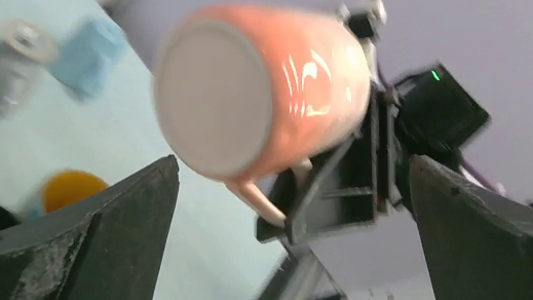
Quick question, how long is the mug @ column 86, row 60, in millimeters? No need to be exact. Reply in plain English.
128 millimeters or so.
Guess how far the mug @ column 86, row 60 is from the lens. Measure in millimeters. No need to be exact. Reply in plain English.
Maybe 628 millimeters.
